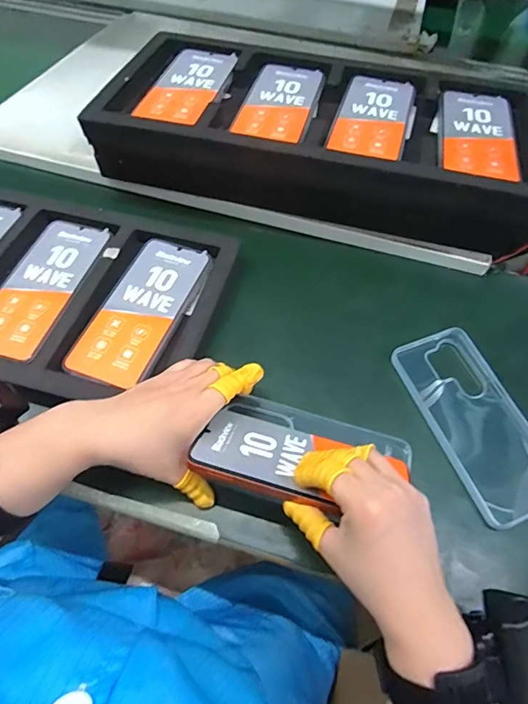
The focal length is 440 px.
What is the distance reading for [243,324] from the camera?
45.0cm

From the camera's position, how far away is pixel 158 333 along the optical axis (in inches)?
16.62

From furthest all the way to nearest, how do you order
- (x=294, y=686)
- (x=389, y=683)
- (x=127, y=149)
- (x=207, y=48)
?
(x=207, y=48), (x=127, y=149), (x=294, y=686), (x=389, y=683)

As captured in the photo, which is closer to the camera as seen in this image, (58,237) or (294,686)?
(294,686)

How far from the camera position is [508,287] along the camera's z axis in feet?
1.540

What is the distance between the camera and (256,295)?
468 millimetres

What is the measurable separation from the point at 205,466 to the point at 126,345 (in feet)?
0.504

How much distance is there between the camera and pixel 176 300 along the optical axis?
1.442 feet

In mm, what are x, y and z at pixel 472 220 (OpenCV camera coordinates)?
(216, -137, 436)

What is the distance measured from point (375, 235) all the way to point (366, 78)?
0.199m

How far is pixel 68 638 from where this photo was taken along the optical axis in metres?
0.244

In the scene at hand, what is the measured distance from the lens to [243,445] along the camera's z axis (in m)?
0.351

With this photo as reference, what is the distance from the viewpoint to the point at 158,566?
547 millimetres

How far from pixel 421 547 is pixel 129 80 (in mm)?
540

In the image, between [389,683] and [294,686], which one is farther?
[294,686]

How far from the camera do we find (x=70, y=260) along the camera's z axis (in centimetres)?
46.9

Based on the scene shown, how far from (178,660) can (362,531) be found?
12.1 cm

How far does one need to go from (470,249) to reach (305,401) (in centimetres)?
26.0

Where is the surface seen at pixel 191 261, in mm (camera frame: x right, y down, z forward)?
(-78, -98, 464)

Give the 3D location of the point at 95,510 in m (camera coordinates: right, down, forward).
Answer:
(-0.221, 0.207, 0.597)

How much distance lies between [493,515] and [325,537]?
16.0 centimetres

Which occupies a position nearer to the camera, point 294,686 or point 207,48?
point 294,686

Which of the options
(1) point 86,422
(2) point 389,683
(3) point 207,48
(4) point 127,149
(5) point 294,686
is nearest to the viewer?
(2) point 389,683
